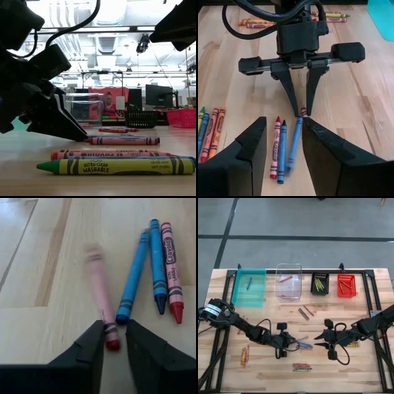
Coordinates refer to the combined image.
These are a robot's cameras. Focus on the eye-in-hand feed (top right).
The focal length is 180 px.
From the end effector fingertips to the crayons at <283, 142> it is 147 millimetres.
